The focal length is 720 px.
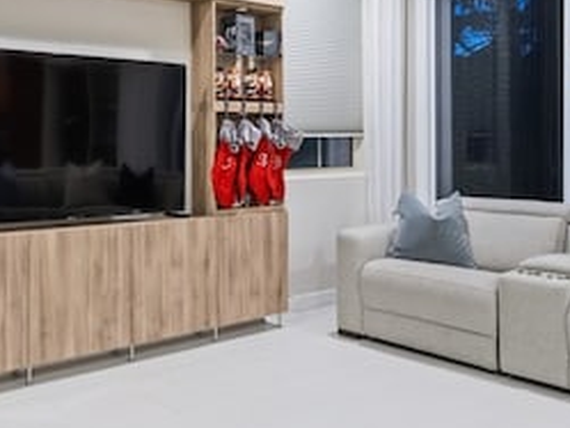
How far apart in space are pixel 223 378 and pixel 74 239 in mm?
1049

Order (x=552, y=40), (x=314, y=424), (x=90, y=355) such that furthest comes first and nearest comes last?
(x=552, y=40)
(x=90, y=355)
(x=314, y=424)

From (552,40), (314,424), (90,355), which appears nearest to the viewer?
(314,424)

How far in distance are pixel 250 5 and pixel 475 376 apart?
8.22 ft

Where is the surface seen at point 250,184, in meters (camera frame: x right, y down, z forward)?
(-0.23, -0.19, 4.64)

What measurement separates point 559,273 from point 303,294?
6.02 feet

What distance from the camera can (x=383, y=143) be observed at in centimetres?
575

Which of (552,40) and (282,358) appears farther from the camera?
(552,40)

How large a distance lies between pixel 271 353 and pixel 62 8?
2.30m

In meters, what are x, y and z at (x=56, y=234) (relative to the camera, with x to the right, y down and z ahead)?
(-1.16, 0.11, 3.55)

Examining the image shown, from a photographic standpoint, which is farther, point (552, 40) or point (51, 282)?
point (552, 40)

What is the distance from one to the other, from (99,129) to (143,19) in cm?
84

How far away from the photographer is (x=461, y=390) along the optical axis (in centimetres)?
386

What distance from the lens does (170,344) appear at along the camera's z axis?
14.2 ft

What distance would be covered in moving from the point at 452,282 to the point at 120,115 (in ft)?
6.72

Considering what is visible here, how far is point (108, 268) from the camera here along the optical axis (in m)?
3.80

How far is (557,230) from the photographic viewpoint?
15.3 ft

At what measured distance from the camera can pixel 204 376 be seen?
3.83 m

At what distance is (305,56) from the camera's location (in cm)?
531

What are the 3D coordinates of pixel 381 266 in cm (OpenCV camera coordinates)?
(55, 30, 456)

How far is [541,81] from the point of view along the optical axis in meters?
5.53

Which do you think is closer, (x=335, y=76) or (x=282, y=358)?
(x=282, y=358)

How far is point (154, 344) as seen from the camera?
4.28m
